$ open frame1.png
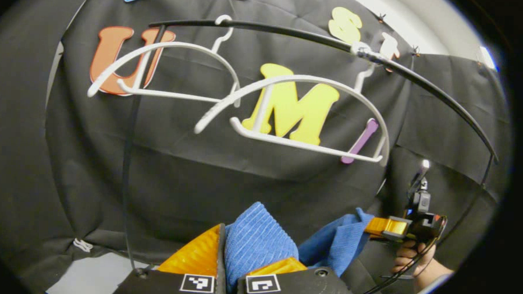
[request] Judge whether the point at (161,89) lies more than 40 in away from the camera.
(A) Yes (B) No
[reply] B
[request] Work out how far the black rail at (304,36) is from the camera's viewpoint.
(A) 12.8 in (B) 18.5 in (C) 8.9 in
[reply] C
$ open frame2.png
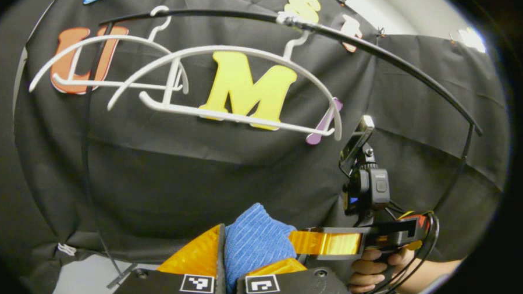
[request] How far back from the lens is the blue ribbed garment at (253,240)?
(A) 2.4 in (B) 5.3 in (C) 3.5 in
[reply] C
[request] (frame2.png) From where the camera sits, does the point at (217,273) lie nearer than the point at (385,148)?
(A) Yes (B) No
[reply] A
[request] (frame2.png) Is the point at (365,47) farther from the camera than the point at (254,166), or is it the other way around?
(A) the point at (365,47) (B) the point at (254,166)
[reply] B
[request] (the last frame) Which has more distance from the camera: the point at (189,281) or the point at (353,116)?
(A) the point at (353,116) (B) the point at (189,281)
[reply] A
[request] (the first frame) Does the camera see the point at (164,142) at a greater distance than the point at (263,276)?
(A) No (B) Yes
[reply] B
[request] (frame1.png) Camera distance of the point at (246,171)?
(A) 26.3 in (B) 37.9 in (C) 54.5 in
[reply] A
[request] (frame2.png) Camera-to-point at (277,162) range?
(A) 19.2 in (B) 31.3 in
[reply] B
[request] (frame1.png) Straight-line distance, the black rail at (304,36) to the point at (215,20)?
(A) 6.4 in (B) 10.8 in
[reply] A
